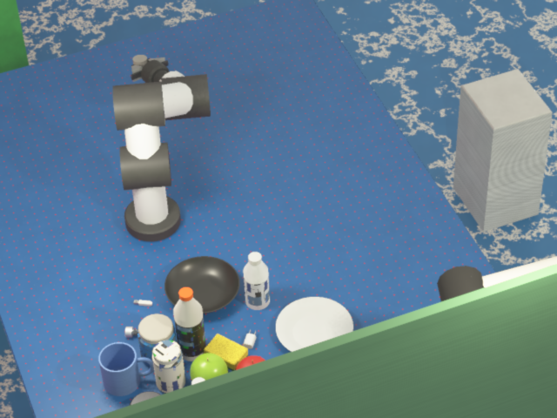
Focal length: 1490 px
how far away is the spot at pixel x=151, y=241 from the camera in this shot
Report lengths in m. Answer in JSON.

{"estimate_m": 3.64}

The plate at pixel x=312, y=322 — depth (m)? Answer in JSON.

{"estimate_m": 3.44}

distance from camera to the bottle at pixel x=189, y=326 (m)? Answer in JSON.

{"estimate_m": 3.29}

Which is closer to where the photo was taken from, the spot at pixel x=556, y=274 or the mug at pixel x=121, y=368? Answer in JSON.

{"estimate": "spot at pixel x=556, y=274"}

How far does the camera sit from the bowl at pixel x=204, y=282 (m)? Answer in JSON.

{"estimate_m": 3.54}

